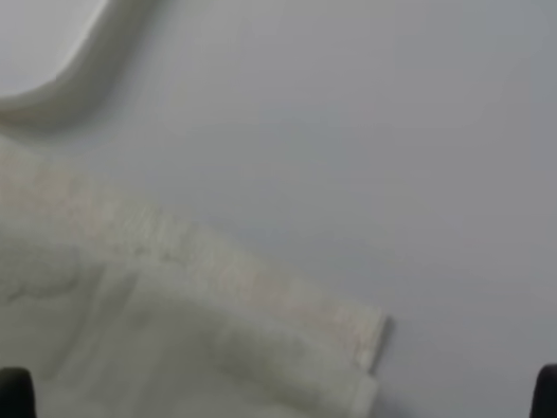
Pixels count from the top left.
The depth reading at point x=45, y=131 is 239 millimetres.
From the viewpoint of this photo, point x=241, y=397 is 213 millimetres away.
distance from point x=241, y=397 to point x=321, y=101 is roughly 131 millimetres
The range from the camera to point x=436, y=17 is 311 millimetres.
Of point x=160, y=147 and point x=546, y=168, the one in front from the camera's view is point x=160, y=147.
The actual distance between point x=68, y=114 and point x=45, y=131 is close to 11 millimetres.
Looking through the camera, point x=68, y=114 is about 244 millimetres away.
